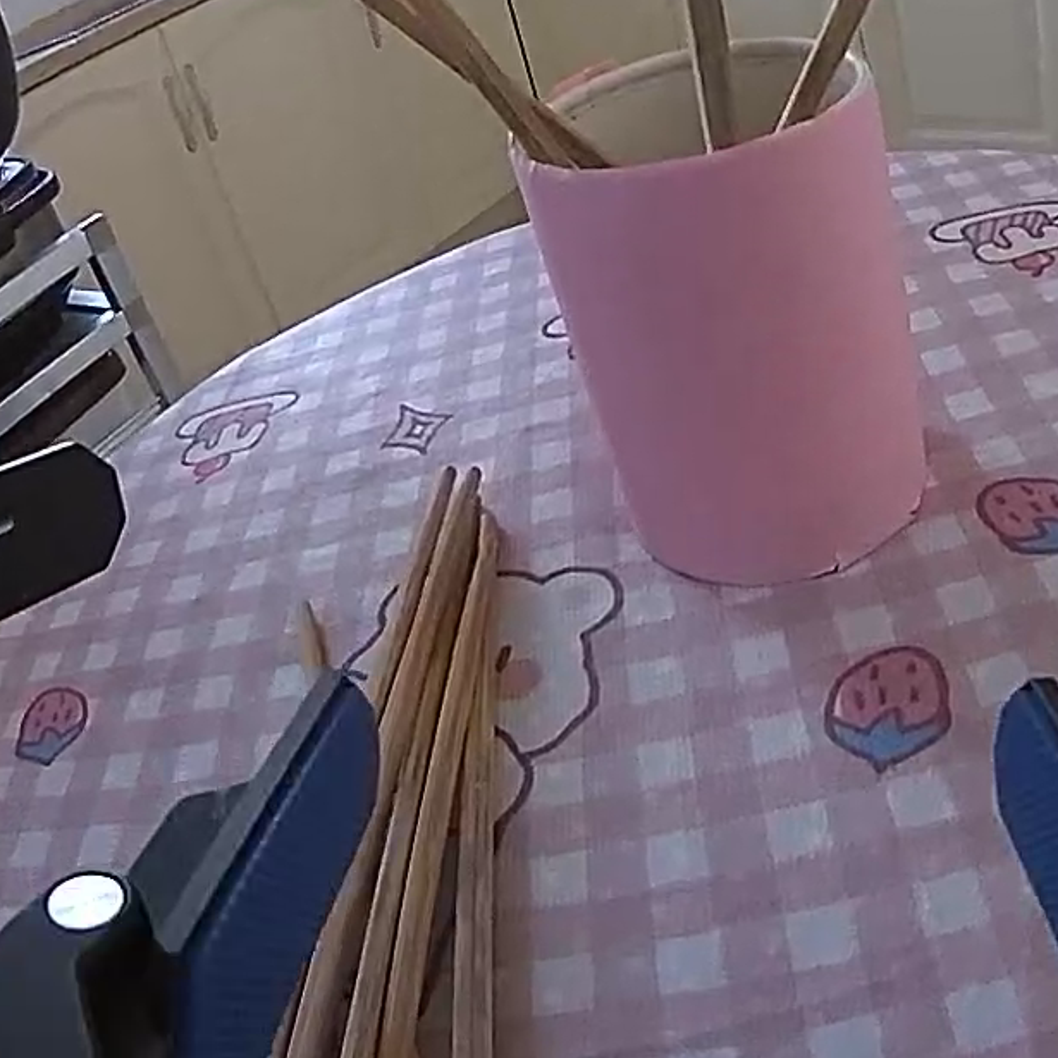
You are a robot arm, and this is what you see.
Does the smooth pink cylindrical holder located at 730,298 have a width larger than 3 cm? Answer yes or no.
Yes

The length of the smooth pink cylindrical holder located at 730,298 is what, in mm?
129 mm

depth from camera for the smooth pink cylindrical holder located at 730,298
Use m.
0.207 m

